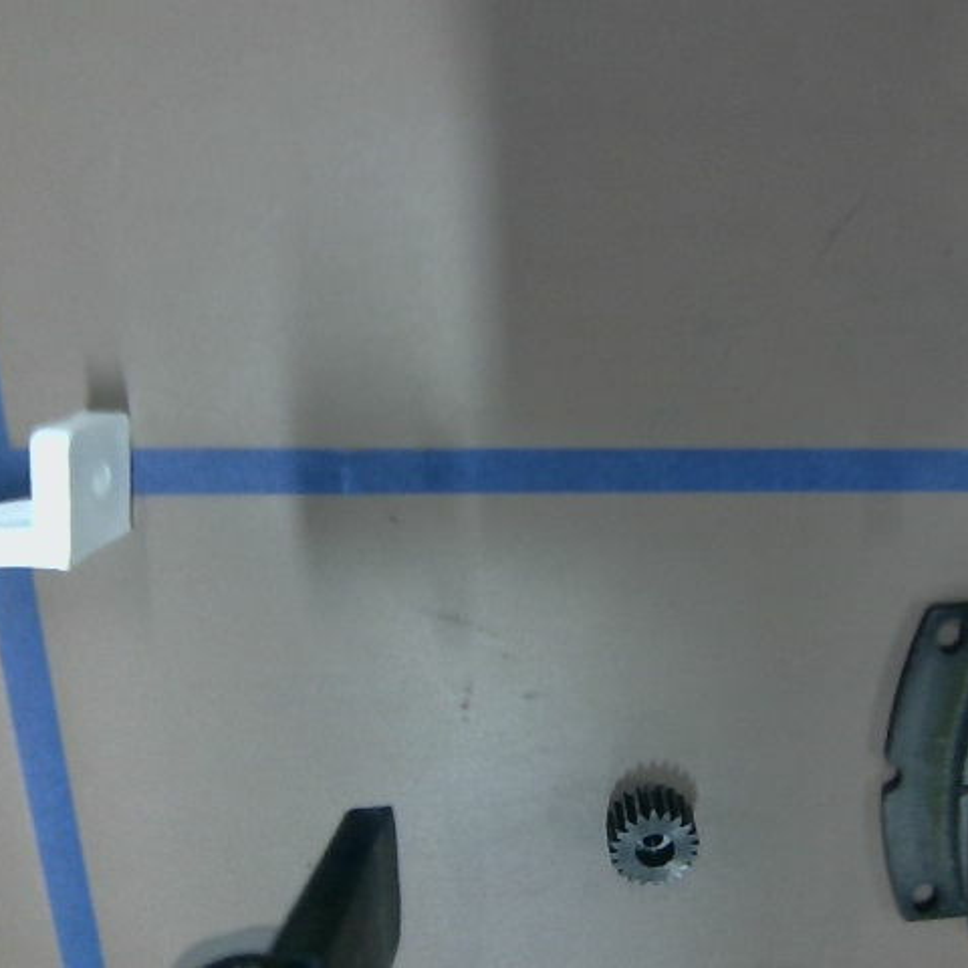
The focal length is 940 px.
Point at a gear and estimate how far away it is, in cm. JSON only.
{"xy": [654, 827], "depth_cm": 21.9}
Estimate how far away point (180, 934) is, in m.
0.23
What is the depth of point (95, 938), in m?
0.23
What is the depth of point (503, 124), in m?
0.18
